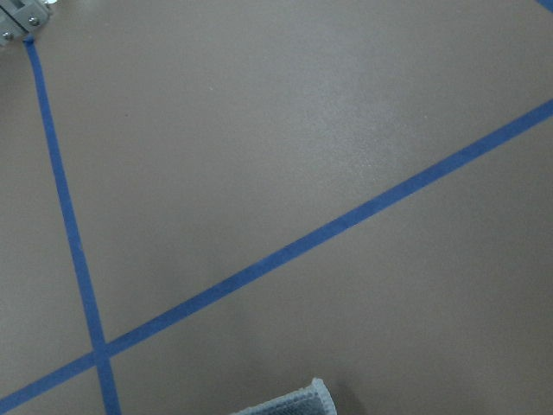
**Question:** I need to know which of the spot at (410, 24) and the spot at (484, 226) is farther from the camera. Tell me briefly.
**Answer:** The more distant is the spot at (410, 24).

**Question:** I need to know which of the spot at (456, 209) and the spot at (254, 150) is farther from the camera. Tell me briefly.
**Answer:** The more distant is the spot at (254, 150).

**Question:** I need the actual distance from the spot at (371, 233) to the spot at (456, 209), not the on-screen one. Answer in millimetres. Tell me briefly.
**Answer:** They're about 54 millimeters apart.

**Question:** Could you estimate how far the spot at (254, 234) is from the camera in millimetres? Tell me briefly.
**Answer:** Roughly 275 millimeters from the viewpoint.

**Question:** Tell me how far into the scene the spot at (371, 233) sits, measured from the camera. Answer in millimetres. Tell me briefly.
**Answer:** Roughly 254 millimeters from the viewpoint.

